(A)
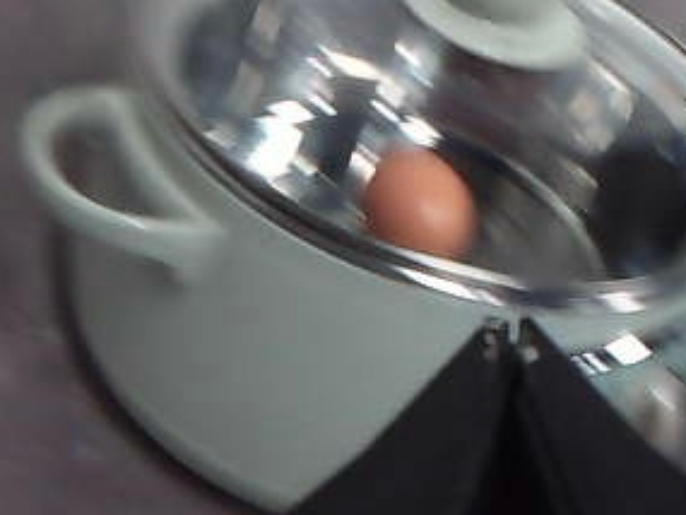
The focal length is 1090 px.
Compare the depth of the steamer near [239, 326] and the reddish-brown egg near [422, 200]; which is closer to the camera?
The steamer.
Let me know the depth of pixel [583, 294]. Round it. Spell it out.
Thirteen inches.
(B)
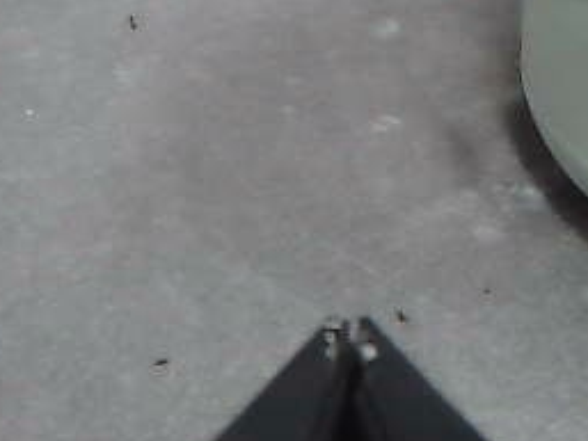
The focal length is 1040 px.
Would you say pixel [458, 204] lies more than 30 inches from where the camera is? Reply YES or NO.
NO.
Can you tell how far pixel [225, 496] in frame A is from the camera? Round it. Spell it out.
Sixteen inches.
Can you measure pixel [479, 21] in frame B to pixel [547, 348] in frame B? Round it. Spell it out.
Eight inches.
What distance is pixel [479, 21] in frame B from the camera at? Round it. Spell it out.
Eighteen inches.
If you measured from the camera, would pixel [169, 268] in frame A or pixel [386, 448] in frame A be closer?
Pixel [386, 448] in frame A.
